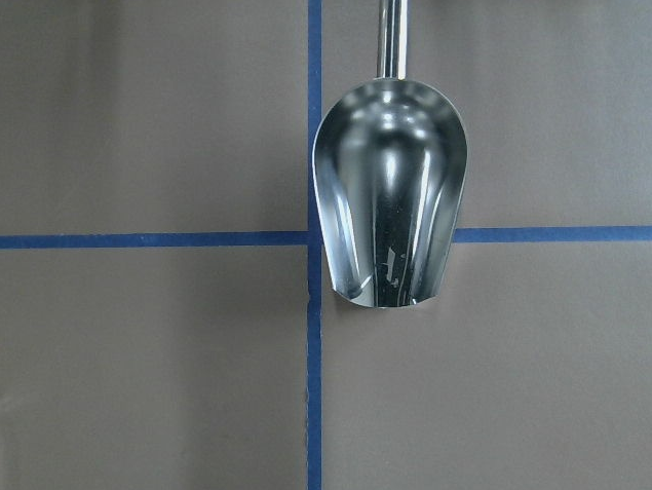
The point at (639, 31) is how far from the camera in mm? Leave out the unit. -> 330
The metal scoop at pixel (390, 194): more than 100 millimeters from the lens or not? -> yep
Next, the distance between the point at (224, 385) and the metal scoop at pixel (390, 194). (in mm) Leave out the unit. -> 176
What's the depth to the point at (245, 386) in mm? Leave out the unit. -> 334
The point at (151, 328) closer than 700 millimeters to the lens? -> yep
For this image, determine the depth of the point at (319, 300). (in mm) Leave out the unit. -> 335
